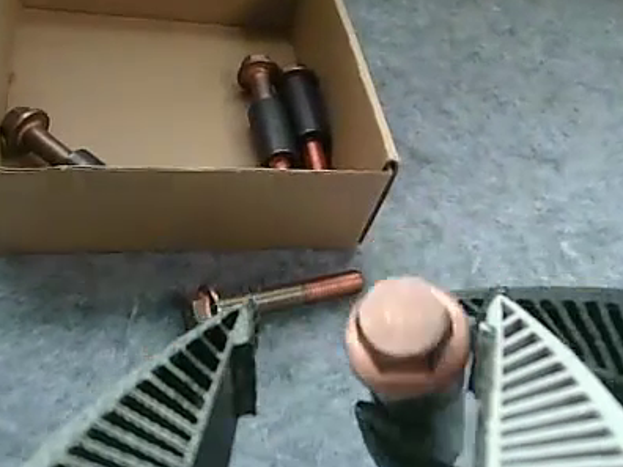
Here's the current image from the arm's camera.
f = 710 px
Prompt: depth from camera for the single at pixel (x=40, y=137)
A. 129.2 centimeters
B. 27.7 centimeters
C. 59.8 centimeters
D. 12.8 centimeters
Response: B

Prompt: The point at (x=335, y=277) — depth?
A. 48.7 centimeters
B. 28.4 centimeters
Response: B

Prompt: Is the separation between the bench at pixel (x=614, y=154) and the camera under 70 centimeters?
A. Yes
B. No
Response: A

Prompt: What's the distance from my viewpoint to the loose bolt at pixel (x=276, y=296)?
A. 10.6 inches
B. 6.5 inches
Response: A

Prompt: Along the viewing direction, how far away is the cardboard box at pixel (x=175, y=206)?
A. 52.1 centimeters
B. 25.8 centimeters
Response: B

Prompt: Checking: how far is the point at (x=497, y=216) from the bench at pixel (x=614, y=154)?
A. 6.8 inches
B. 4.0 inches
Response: B

